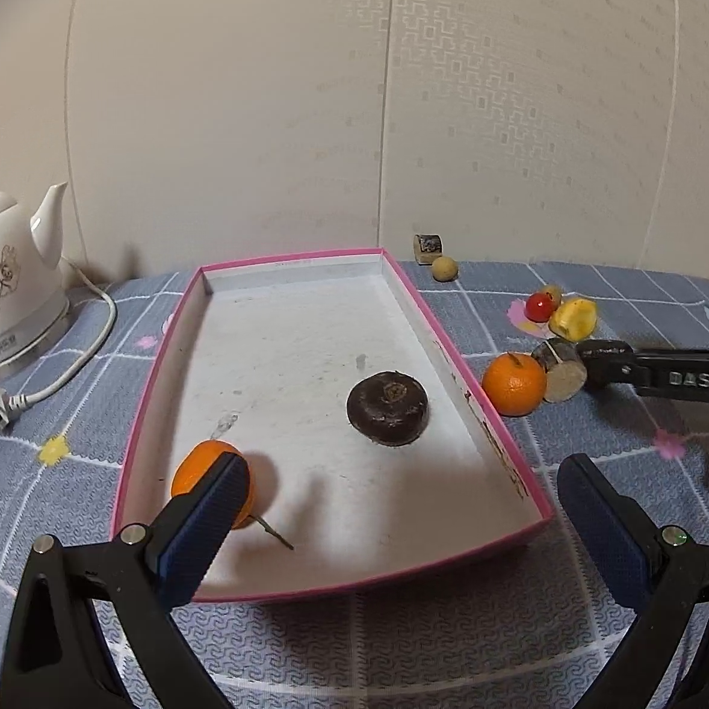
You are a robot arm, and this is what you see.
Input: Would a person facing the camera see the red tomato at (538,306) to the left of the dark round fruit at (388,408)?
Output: yes
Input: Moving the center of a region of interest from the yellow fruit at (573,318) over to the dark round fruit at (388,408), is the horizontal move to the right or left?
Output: left
